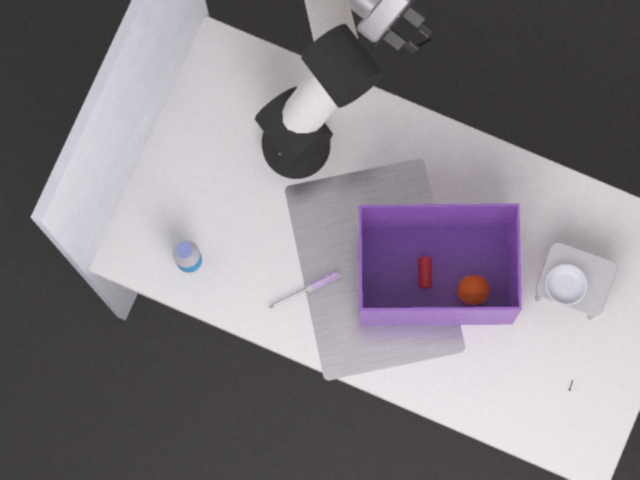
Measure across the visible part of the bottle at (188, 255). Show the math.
Physical size ≈ 5.0 cm
Opposite edges: (175, 262), (198, 251)
Apparent size = √((198 − 175)² + (262 − 251)²) = 25 px
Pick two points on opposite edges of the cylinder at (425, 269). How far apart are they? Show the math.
Physical size ≈ 5.9 cm
Opposite edges: (425, 257), (425, 287)
Apparent size = 287 − 257 = 30 px
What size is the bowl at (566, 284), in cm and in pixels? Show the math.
Physical size ≈ 7.7 cm
Opposite edges: (566, 264), (566, 304)
Apparent size = 304 − 264 = 40 px
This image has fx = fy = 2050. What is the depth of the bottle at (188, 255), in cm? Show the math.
Depth = focal length × physical size / apparent size = 2050 × 5.0 / 25 = 410.0 cm
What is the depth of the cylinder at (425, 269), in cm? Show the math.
Depth = focal length × physical size / apparent size = 2050 × 5.9 / 30 = 403.2 cm
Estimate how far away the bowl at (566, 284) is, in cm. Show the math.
Depth = focal length × physical size / apparent size = 2050 × 7.7 / 40 = 394.6 cm
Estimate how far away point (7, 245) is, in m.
4.772
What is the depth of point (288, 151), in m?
3.875
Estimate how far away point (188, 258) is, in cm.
393.6
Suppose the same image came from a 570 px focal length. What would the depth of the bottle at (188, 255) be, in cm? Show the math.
Depth = focal length × physical size / apparent size = 570 × 5.0 / 25 = 114.0 cm
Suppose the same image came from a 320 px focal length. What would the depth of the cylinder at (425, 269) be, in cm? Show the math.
Depth = focal length × physical size / apparent size = 320 × 5.9 / 30 = 62.9 cm
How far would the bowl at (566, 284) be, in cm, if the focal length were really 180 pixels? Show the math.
Depth = focal length × physical size / apparent size = 180 × 7.7 / 40 = 34.6 cm
